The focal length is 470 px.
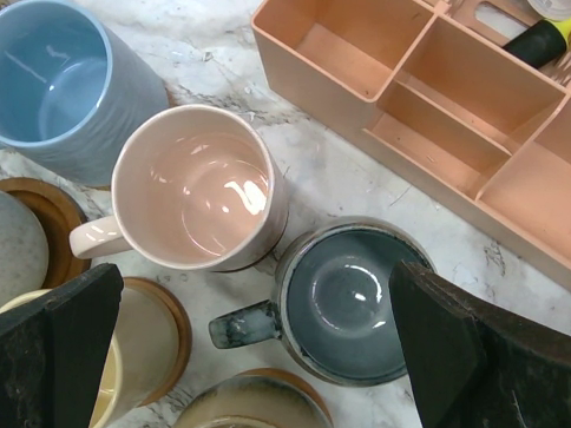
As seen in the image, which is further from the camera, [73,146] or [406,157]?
[406,157]

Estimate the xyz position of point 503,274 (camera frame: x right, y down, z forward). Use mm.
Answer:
(147, 41, 315)

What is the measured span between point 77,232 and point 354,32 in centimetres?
22.2

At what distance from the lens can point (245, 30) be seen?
1.149 feet

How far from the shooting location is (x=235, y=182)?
325 millimetres

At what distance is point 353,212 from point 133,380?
17.7cm

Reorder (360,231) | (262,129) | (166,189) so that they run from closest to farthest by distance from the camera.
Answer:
(360,231) → (166,189) → (262,129)

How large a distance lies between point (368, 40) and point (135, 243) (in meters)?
0.207

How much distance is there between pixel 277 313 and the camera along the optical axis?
233 mm

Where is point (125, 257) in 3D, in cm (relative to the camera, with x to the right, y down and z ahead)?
(-11.6, 3.2, 33.5)

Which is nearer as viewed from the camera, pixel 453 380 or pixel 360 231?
pixel 453 380

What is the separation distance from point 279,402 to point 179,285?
0.123 meters

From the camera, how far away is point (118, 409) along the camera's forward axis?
9.04 inches

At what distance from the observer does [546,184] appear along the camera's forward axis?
11.61 inches

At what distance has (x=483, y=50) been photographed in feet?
0.824

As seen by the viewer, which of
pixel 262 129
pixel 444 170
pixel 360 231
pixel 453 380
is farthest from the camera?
pixel 262 129

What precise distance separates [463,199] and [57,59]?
285 mm

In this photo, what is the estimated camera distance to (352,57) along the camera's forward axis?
1.108 feet

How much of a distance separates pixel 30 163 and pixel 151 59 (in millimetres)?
123

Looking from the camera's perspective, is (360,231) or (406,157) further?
(406,157)

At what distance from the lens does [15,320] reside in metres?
0.095

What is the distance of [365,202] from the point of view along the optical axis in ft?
1.075

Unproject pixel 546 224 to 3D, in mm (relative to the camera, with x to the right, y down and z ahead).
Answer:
(164, 7, 292)
